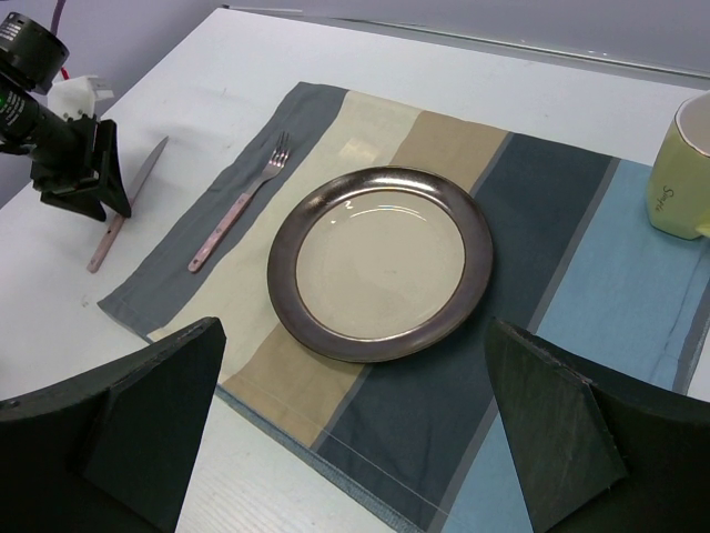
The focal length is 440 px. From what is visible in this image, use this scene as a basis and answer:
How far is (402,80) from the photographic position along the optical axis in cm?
60.1

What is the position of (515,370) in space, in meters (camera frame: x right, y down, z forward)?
(0.045, 0.029, 0.119)

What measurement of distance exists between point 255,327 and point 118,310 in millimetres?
178

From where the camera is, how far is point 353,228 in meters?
0.472

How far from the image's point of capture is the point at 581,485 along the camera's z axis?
8.4 cm

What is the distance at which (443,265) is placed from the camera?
424 millimetres

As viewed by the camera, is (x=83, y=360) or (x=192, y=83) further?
(x=192, y=83)

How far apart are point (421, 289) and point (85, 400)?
359 millimetres

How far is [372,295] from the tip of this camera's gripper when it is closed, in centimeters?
27.8

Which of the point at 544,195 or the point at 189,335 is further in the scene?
the point at 544,195

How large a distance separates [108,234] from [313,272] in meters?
0.306

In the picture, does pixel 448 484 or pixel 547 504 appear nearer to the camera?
pixel 547 504

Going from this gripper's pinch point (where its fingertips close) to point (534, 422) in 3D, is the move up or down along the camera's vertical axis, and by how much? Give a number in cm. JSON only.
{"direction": "down", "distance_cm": 1.8}

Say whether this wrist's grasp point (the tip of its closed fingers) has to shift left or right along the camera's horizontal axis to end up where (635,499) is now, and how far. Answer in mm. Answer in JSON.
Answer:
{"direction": "right", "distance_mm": 45}

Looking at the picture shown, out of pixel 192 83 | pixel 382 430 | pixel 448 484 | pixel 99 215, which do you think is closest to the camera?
pixel 448 484

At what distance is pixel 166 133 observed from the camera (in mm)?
660

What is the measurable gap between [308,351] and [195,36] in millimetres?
679

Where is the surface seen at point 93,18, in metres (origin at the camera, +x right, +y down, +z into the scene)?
(-0.420, -0.402, 0.704)

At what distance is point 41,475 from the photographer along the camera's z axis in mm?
65

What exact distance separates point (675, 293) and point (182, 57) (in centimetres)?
80.6

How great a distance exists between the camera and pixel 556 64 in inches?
21.72

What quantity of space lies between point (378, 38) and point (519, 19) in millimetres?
204

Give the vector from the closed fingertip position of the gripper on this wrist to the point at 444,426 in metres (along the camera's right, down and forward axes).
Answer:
(0.076, 0.112, 0.208)

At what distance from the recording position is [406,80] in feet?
1.963

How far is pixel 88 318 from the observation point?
507 mm

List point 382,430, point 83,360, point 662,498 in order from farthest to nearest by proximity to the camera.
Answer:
point 83,360 → point 382,430 → point 662,498

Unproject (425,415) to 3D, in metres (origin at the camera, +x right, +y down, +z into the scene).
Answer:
(0.062, 0.126, 0.365)
